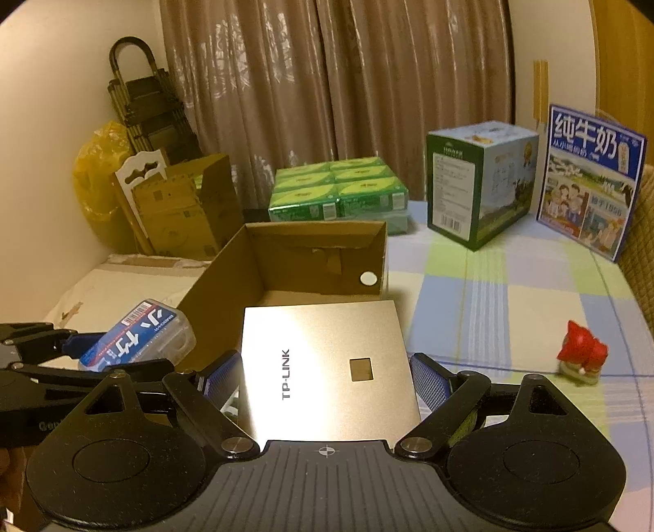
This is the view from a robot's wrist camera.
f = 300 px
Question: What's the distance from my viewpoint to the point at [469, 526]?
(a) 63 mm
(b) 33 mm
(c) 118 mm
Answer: b

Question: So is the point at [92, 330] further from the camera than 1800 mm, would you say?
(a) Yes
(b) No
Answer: b

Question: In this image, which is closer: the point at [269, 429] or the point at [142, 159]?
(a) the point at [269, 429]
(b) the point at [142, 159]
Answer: a

